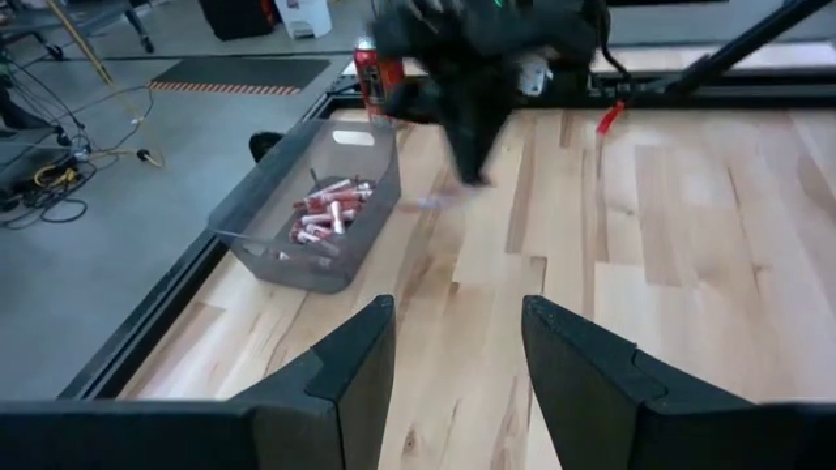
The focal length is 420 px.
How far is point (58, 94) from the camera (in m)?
3.45
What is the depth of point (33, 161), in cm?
261.4
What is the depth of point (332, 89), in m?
0.71
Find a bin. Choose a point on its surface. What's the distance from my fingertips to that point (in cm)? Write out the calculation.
Where the fingertips would meet: at (461, 312), depth ~ 11.0 cm
Bin: at (329, 150), depth ~ 54.4 cm
Forward = object depth - fingertip depth = 54.4 - 11.0 = 43.4 cm
Right of the fingertips ~ -12.8 cm
Down from the fingertips ~ -13.2 cm
Total distance = sqrt(forward**2 + right**2 + down**2) = sqrt(43.4**2 + (-12.8)**2 + (-13.2)**2) = 47.1 cm
